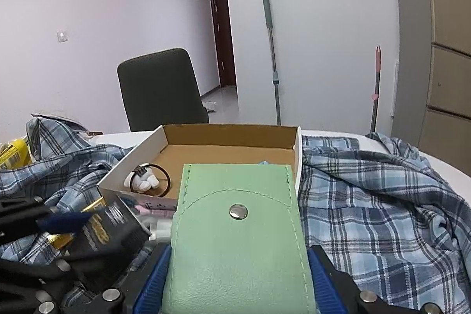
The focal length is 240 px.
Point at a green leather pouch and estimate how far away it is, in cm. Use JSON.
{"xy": [239, 267], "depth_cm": 10.7}
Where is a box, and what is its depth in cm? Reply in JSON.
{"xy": [174, 146], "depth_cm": 42.0}
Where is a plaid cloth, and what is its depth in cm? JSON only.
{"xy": [388, 221], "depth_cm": 22.8}
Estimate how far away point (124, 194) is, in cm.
25.6
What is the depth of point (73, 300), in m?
0.177
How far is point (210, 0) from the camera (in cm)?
318.5
